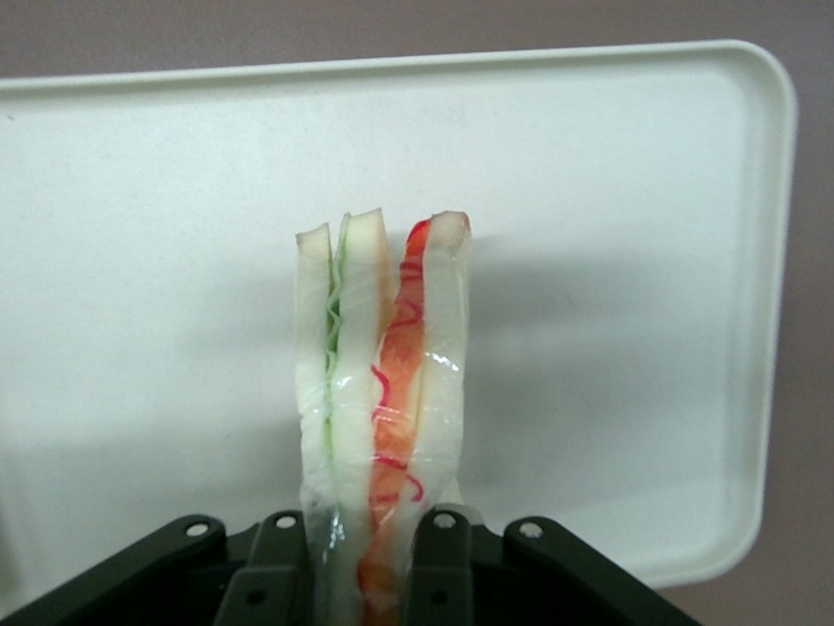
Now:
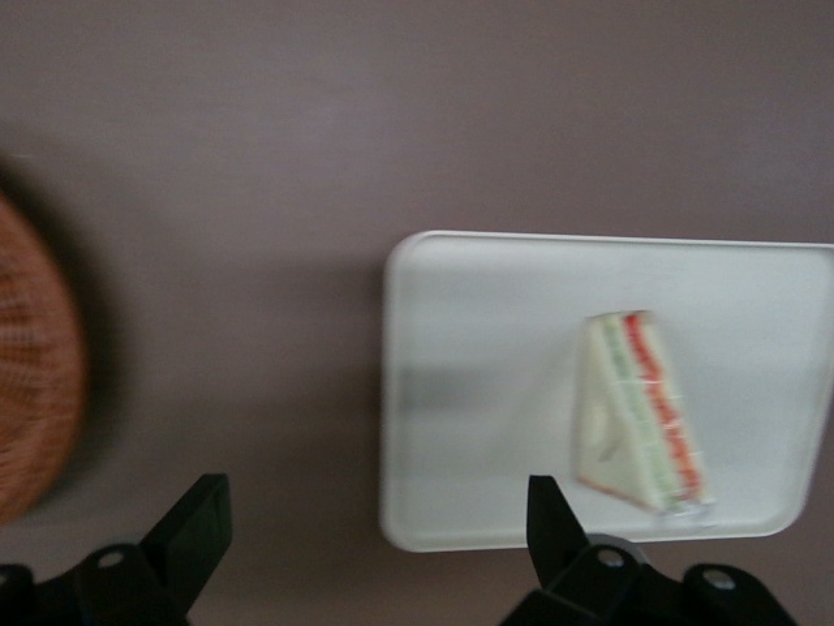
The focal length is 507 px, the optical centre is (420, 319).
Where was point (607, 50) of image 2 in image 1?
out of view
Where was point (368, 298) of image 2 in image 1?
out of view
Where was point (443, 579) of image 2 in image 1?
out of view
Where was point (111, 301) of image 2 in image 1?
out of view
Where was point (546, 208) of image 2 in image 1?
[166, 29]
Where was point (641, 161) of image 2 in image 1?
out of view
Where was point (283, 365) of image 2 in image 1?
out of view
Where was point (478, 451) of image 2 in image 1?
[163, 495]
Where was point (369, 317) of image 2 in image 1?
out of view
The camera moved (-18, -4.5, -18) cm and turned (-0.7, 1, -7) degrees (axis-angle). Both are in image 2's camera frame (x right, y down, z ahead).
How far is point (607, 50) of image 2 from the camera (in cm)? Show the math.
In image 1: out of view, so can't triangulate
Depth by eye ≈ 35.0 cm
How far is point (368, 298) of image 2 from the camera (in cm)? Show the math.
In image 1: out of view, so can't triangulate
Depth by eye ≈ 37.4 cm
